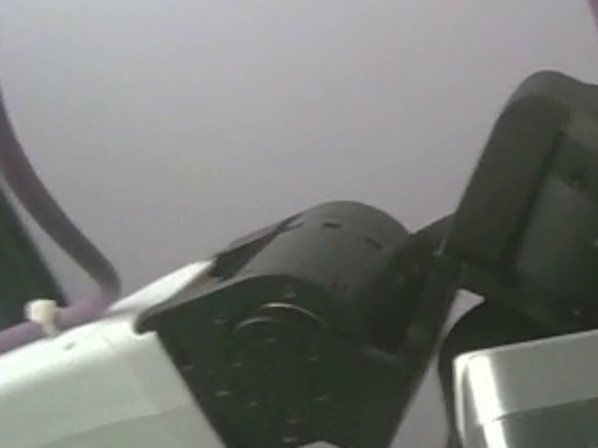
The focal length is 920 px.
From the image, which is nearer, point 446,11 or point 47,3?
point 446,11

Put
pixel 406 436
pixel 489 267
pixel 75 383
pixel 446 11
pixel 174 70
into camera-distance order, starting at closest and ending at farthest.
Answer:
pixel 489 267 → pixel 75 383 → pixel 446 11 → pixel 174 70 → pixel 406 436

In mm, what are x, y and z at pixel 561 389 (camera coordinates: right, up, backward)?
(45, -29, -153)

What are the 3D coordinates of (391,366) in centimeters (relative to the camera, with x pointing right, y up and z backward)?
(2.6, -4.0, -25.6)

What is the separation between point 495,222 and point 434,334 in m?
0.038

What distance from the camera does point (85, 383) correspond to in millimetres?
313

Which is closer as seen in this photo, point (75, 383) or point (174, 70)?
point (75, 383)

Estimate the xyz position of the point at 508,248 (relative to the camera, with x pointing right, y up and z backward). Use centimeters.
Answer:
(5.8, -0.6, -24.9)

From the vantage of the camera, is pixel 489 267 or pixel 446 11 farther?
pixel 446 11

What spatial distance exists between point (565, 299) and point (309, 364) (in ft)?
0.250

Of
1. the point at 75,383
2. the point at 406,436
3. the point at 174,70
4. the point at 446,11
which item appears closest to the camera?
the point at 75,383

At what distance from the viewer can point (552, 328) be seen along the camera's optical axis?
0.791 feet

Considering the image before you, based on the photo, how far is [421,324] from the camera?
0.262 metres

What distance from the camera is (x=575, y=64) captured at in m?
0.552

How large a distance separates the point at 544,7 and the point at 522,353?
0.435m

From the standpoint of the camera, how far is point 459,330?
0.271m

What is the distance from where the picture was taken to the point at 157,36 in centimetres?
62.6

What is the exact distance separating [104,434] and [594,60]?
0.376 metres

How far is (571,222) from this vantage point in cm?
23.3

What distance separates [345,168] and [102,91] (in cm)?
16.7

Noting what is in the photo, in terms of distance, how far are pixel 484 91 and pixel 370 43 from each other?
0.077 metres

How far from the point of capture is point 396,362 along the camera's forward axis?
0.843 ft

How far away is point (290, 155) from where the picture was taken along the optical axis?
0.626 metres
